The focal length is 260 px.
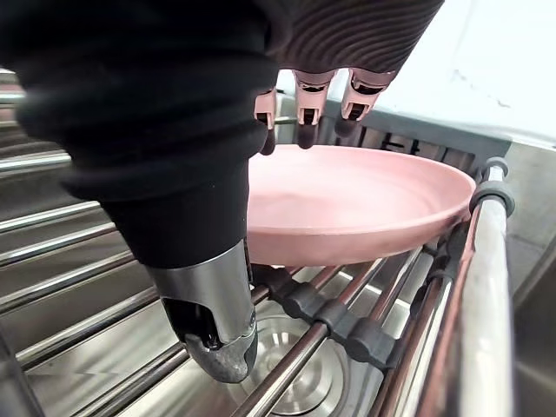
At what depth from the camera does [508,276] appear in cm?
7.3

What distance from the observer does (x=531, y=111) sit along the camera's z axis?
31.6cm

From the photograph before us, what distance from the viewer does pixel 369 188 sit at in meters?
0.236

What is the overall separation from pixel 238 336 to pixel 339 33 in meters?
0.091

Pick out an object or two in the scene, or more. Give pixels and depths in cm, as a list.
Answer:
- pink plate (365, 195): 22.6 cm
- rack (486, 261): 7.5 cm

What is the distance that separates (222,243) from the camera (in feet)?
0.217

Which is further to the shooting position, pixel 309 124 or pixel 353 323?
pixel 309 124

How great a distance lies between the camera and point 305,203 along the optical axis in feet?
0.747

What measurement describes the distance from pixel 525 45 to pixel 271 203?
14.53 inches

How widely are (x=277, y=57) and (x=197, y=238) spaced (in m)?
0.058

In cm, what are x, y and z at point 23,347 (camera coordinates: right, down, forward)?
(-14.2, 7.4, 14.8)

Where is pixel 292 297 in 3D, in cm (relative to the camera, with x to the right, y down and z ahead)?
(1.0, 3.8, 12.5)

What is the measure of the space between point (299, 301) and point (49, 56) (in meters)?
0.117

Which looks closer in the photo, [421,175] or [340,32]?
[340,32]

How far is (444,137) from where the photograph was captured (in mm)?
355

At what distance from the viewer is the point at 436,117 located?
0.369 metres

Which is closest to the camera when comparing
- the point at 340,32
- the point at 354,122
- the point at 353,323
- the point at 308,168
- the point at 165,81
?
the point at 165,81

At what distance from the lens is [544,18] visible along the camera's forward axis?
0.289 m
